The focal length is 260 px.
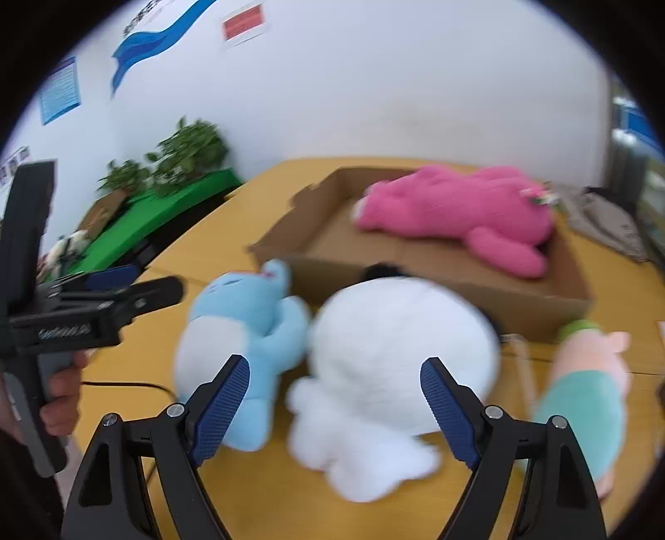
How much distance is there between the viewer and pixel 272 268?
0.990 feet

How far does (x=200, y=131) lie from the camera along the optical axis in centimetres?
98.0

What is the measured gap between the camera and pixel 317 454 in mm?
180

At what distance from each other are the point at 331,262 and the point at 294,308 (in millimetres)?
62

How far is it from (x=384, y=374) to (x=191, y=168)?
1.209 m

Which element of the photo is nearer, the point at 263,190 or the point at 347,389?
the point at 347,389

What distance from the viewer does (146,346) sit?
33.0 cm

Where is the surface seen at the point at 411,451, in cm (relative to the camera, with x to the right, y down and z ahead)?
(5.6, 11.8, 15.1)

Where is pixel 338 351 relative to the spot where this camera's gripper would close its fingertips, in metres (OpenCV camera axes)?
(0.003, 0.009, 0.048)

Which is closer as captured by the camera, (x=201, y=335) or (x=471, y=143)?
(x=201, y=335)

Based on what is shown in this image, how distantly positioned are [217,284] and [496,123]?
3.117 feet

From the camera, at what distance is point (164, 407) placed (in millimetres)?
247

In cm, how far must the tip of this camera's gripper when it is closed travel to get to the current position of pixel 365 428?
7.6

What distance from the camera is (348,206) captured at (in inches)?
21.51

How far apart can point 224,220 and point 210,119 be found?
870mm

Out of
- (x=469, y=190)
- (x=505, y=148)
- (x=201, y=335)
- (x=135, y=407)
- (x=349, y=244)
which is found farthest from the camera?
(x=505, y=148)

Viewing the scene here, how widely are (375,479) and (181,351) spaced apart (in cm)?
20.9

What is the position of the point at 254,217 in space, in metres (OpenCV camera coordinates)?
(-0.197, -0.174, 0.602)

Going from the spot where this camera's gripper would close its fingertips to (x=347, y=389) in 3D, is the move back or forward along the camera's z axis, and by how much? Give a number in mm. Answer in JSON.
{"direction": "forward", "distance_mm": 40}

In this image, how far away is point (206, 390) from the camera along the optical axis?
80 millimetres

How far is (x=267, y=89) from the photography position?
82.6cm

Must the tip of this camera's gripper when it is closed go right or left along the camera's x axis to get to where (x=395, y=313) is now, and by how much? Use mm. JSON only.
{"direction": "right", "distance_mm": 42}

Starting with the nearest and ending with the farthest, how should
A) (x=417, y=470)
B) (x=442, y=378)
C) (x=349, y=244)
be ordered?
(x=442, y=378) → (x=417, y=470) → (x=349, y=244)

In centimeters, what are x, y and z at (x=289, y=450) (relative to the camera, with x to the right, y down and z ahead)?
(-4.3, 15.6, 20.6)

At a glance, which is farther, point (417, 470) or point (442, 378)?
point (417, 470)

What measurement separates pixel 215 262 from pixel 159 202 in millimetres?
971

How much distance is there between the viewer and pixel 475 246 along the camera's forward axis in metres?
0.355
